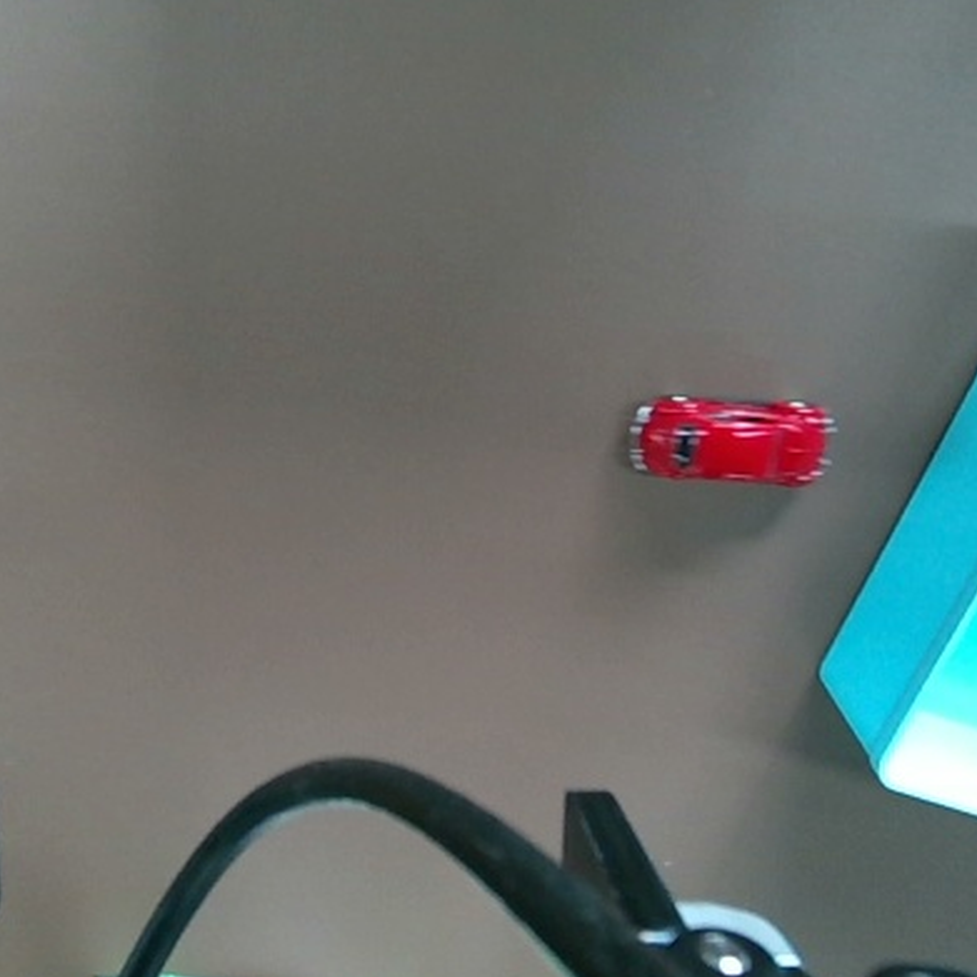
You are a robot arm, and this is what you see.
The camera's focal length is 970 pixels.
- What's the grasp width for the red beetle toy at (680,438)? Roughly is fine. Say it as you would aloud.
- four centimetres
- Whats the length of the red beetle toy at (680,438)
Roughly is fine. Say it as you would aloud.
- ten centimetres
